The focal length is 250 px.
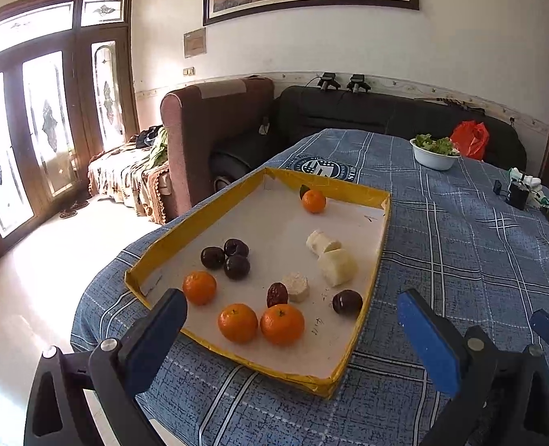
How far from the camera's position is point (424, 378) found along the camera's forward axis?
0.161 meters

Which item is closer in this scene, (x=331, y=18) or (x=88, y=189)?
(x=331, y=18)

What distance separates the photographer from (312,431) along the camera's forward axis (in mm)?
131

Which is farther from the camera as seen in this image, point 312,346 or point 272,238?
point 272,238

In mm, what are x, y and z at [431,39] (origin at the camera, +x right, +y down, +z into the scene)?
(1067, -1290, 1117)

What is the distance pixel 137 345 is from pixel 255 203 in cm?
34.9

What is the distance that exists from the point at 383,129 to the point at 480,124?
26.64 inches

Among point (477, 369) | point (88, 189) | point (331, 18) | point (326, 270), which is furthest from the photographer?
point (88, 189)

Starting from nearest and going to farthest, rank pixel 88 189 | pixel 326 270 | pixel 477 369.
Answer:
pixel 477 369 < pixel 326 270 < pixel 88 189

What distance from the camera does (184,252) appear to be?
1.003 feet

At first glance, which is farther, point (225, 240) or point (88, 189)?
point (88, 189)

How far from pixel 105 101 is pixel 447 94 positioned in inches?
138.18

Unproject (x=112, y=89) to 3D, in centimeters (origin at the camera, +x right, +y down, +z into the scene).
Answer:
(-206.4, -163.3, 229.0)

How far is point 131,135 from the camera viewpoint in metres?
2.790

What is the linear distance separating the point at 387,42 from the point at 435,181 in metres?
1.534

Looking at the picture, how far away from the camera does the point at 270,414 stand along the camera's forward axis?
145 mm

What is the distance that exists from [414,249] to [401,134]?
1352 millimetres

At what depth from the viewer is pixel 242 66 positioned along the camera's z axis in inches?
75.17

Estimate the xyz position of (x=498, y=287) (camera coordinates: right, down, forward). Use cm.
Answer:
(29.9, 9.0, 22.5)

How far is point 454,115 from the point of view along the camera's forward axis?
1.192 metres

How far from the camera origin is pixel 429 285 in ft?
0.825

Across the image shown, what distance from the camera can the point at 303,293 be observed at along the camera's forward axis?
0.792ft

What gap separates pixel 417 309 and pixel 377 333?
150mm
